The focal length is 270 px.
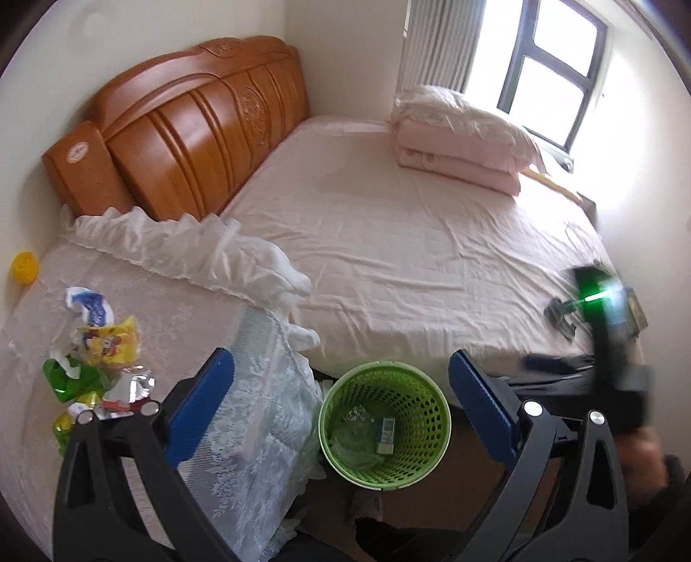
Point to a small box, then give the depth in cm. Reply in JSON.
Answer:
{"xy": [385, 435], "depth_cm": 61.0}

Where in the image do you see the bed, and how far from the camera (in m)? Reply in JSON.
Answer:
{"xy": [410, 242], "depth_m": 0.803}

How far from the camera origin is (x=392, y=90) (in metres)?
1.304

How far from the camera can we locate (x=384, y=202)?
91.8 centimetres

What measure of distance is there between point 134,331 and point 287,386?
211mm

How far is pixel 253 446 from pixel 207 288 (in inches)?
7.18

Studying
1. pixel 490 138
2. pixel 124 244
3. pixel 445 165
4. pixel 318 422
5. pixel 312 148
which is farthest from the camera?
pixel 312 148

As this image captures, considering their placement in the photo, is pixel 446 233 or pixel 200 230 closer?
pixel 200 230

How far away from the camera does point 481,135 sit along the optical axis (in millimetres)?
866

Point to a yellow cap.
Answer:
(24,268)

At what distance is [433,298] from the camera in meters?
0.674

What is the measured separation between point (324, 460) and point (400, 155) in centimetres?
119.5

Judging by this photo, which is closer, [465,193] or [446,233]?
[446,233]

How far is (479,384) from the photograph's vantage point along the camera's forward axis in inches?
3.25

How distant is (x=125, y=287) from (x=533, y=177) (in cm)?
192.5

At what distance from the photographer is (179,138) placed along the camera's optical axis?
0.554 meters

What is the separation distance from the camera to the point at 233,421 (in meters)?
0.212

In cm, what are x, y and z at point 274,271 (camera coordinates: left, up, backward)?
(7.5, 1.1, -29.4)

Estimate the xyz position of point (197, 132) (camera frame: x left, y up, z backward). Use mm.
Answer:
(425, 440, -614)

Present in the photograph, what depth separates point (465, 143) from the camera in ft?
3.000
